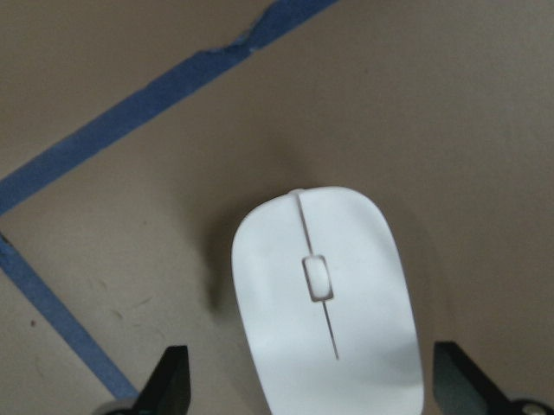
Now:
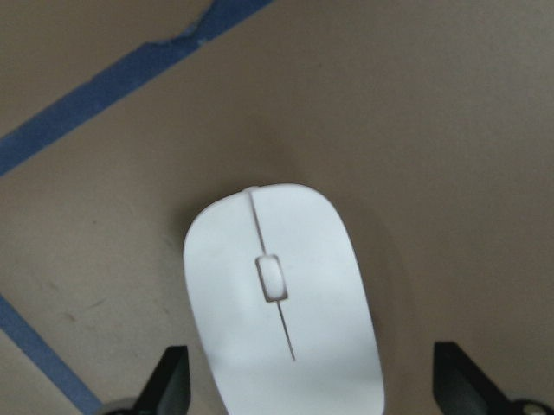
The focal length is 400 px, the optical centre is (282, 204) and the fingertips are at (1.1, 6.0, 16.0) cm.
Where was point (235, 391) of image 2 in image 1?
[279, 388]
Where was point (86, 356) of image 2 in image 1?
[131, 353]
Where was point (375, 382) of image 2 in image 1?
[414, 381]
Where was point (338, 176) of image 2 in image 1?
[381, 179]
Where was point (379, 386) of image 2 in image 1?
[419, 386]
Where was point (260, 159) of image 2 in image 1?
[306, 163]
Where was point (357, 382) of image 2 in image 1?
[398, 381]
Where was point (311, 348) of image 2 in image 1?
[355, 348]
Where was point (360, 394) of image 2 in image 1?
[400, 393]
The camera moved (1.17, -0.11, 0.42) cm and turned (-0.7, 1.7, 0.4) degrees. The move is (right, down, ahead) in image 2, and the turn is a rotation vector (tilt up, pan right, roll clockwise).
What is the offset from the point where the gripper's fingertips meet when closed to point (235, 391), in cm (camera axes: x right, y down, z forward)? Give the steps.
Same point in image 1: (279, 388)
Lens distortion: small
With the camera's turn undone = (279, 388) rotated by (0.7, -1.7, -0.4) degrees = (268, 382)
Parallax in x = 268 - 235 = 33 px
Pixels from centre = 268 - 282 = -14 px
Depth = (focal length * move right - pixels from centre * move ahead) / parallax = (400 * 1.17 - (-14) * 0.42) / 33 = (468 - (-5.88)) / 33 = 473.88 / 33 = 14.4 cm
Right of the camera = (x - centre x) * depth / focal length = (235 - 282) * 14.4 / 400 = -1.7 cm
Down from the camera = (y - centre y) * depth / focal length = (391 - 204) * 14.4 / 400 = 6.7 cm
From the fingertips = (right, down, depth) - fingertips = (-1.7, 6.7, 14.4) - (1.1, 6.0, 16.0) = (-2.8, 0.7, -1.6) cm
Would the fingertips close on that exact spot? maybe
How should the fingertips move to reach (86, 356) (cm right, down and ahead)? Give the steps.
Same point in image 1: (131, 353)
Lens distortion: small
With the camera's turn undone = (131, 353) rotated by (0.7, -1.7, -0.4) degrees = (119, 350)
Parallax in x = 119 - 86 = 33 px
Pixels from centre = 119 - 282 = -163 px
Depth = (focal length * move right - pixels from centre * move ahead) / parallax = (400 * 1.17 - (-163) * 0.42) / 33 = (468 - (-68.46)) / 33 = 536.46 / 33 = 16.3 cm
Right of the camera = (x - centre x) * depth / focal length = (86 - 282) * 16.3 / 400 = -8.0 cm
Down from the camera = (y - centre y) * depth / focal length = (356 - 204) * 16.3 / 400 = 6.2 cm
From the fingertips = (right, down, depth) - fingertips = (-8.0, 6.2, 16.3) - (1.1, 6.0, 16.0) = (-9.1, 0.2, 0.3) cm
Would the fingertips close on that exact spot? no
